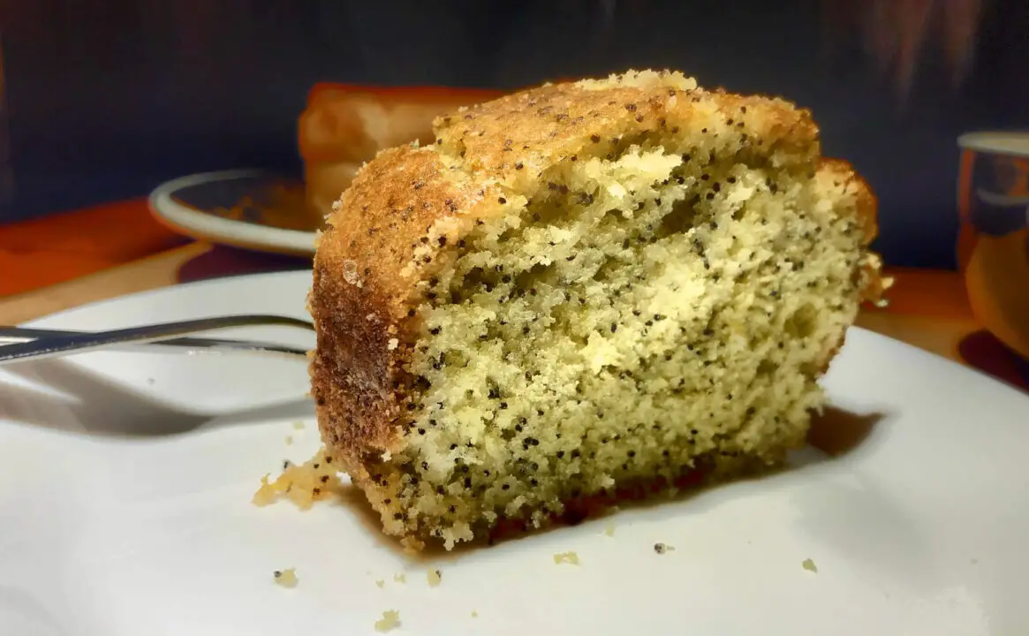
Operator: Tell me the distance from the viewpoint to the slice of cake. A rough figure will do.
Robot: Maybe 16 centimeters.
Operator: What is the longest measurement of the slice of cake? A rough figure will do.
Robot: Around 10 centimeters, longest side.
